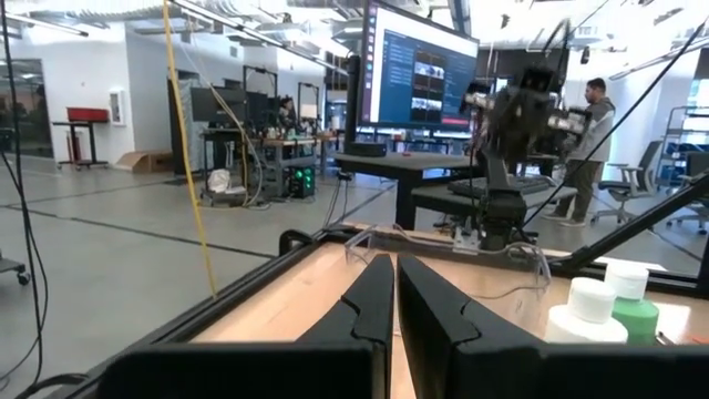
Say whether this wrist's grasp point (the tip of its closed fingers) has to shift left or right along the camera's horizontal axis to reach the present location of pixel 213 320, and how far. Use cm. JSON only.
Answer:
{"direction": "left", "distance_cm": 21.2}

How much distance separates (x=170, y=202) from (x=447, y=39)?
4.342 m

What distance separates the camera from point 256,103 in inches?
193.99

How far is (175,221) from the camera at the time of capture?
3936mm

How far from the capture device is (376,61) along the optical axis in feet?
4.166

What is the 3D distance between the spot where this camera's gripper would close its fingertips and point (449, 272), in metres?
0.621

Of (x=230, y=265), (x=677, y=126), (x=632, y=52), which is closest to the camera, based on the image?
(x=230, y=265)

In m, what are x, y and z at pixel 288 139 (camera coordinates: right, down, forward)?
(-0.994, -0.927, 5.166)

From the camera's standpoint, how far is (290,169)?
5.454 metres

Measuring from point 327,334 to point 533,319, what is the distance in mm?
437

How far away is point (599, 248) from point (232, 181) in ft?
17.421

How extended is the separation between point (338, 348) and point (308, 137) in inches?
214.97

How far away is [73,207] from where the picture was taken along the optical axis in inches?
166.74

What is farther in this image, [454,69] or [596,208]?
[596,208]

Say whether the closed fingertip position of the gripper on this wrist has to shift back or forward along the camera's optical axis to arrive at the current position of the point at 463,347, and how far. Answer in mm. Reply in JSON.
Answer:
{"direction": "back", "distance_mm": 52}

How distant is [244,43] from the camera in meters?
5.719

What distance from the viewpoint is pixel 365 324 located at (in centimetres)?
6.4

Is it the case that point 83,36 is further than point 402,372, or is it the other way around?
point 83,36

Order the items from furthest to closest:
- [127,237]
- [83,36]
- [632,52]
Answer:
[83,36], [632,52], [127,237]

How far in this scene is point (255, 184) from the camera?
17.627 feet

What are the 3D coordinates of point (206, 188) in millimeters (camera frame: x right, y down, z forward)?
(-2258, -217, 5348)

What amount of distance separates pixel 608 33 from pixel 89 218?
6.837 m

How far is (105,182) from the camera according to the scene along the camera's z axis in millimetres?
5346

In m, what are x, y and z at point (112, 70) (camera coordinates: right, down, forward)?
(-3.904, -2.119, 5.648)

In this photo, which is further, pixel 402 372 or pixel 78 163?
pixel 78 163

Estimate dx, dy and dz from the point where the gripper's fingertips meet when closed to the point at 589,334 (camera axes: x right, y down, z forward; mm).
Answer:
(149, 71, 134)

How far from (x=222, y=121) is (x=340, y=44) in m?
2.272
